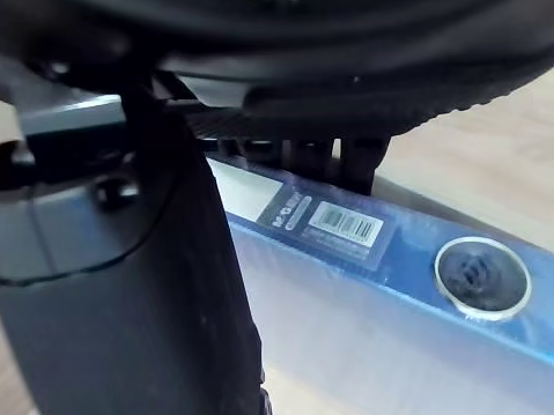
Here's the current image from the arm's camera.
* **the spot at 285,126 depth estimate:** 7.5 centimeters
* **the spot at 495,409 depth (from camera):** 19.6 centimeters
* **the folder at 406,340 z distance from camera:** 18.7 centimeters
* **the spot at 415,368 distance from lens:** 21.8 centimeters
